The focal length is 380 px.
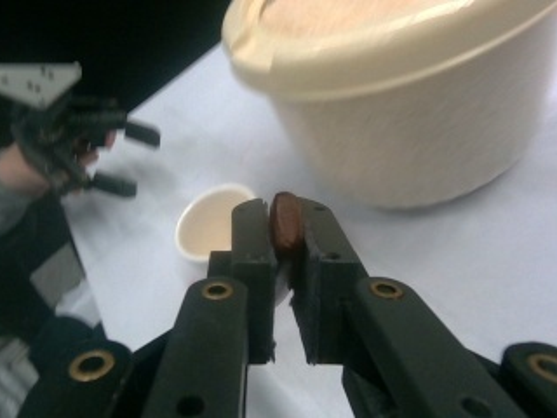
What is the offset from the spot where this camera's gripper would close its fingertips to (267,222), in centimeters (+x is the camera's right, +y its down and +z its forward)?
(-0.2, -0.3, -1.3)

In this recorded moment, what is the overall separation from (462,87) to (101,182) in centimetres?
30.0

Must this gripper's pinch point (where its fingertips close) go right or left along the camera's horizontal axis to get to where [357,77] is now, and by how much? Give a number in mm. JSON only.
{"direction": "right", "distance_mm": 37}

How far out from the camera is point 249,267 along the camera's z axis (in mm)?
78

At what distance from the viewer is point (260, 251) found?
83 mm

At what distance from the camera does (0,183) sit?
15.30 inches

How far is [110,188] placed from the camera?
34.7 cm

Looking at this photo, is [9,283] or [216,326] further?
[9,283]

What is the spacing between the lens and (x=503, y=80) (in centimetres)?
19.5

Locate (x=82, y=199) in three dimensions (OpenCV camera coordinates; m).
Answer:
(-0.255, -0.012, 0.471)

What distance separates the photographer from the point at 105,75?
1.135 m

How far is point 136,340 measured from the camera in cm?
30.2

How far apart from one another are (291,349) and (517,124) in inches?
7.52

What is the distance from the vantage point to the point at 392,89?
0.187m

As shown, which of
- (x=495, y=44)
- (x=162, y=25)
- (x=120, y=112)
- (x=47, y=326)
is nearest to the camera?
(x=495, y=44)

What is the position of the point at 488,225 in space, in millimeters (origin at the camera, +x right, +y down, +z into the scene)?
(134, 11, 255)

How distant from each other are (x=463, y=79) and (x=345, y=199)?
0.468ft

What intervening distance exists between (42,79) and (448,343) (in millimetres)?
389

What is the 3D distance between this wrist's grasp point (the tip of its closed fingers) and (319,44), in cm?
10.7

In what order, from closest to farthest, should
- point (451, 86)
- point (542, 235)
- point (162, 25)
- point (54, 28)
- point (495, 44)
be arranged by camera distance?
point (495, 44) → point (451, 86) → point (542, 235) → point (54, 28) → point (162, 25)

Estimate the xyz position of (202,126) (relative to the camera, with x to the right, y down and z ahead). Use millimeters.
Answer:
(-96, -104, 471)

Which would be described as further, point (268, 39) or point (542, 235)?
point (542, 235)

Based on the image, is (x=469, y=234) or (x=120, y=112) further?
(x=120, y=112)

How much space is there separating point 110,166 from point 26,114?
0.169 metres

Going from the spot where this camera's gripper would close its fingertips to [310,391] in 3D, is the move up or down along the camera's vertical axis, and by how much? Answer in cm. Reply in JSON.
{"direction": "down", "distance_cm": 10.4}

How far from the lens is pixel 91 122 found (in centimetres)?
37.4

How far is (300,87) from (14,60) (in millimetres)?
1135
